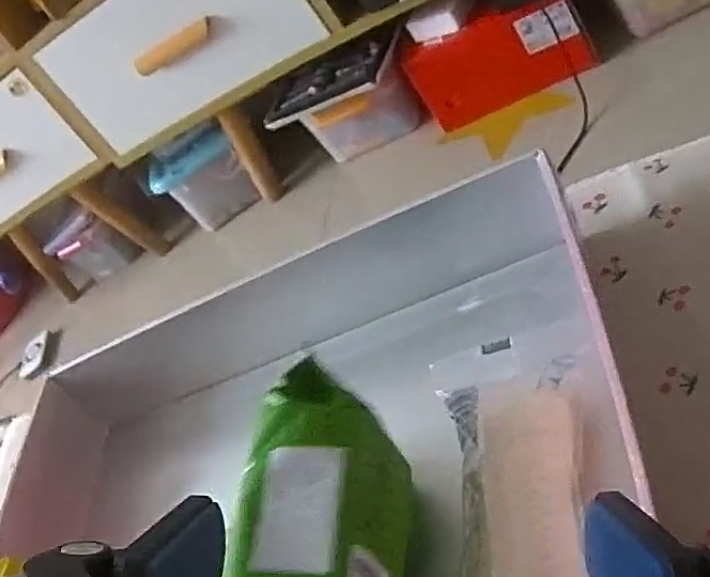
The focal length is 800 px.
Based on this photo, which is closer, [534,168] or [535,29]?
[534,168]

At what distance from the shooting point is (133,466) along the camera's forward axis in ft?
1.130

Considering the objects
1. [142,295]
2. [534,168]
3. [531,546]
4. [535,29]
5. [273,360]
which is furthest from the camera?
[142,295]

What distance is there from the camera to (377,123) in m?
1.046

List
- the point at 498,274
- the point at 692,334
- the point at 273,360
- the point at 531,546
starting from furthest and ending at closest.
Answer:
the point at 273,360, the point at 498,274, the point at 692,334, the point at 531,546

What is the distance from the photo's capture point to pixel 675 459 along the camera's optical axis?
214 mm

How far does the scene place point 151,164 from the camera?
1169 millimetres

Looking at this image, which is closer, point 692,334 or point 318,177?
point 692,334

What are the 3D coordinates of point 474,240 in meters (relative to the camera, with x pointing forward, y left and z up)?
(0.295, -0.044, 0.018)

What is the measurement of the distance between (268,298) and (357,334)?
1.52 inches

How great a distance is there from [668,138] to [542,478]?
2.201 ft

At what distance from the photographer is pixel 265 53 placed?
0.960 meters

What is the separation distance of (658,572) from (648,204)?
8.52 inches

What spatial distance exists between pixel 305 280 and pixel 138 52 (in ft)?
2.492

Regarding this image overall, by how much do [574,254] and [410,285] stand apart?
0.305 feet

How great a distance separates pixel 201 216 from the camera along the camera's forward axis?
118.0cm

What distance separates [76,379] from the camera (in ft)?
1.148

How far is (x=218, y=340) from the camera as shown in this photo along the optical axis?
33.2 centimetres

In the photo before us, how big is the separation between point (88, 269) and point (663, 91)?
93.5 centimetres

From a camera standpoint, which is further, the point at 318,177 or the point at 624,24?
the point at 318,177

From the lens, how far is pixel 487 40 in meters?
0.921

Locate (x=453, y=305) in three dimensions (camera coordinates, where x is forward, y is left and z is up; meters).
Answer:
(0.306, -0.038, -0.006)

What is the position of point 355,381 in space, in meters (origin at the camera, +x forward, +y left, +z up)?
(0.308, 0.000, -0.036)
